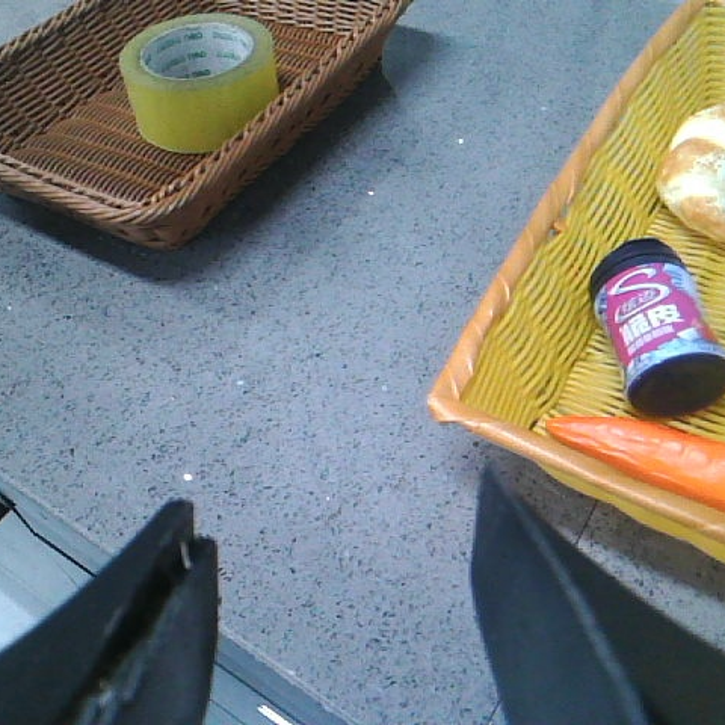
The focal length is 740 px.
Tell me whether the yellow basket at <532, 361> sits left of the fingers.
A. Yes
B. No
B. No

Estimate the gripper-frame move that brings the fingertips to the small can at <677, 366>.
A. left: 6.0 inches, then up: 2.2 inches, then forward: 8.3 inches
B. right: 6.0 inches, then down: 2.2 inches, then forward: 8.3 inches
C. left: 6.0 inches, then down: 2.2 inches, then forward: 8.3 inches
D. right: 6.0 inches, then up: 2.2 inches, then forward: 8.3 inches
B. right: 6.0 inches, then down: 2.2 inches, then forward: 8.3 inches

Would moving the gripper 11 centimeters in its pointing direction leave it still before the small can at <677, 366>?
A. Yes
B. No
A. Yes

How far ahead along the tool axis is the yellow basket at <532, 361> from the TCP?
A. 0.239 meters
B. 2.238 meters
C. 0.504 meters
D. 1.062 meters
A. 0.239 meters

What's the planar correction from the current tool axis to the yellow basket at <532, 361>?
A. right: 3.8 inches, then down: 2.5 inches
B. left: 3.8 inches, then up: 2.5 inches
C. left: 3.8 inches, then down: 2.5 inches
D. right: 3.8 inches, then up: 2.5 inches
A. right: 3.8 inches, then down: 2.5 inches

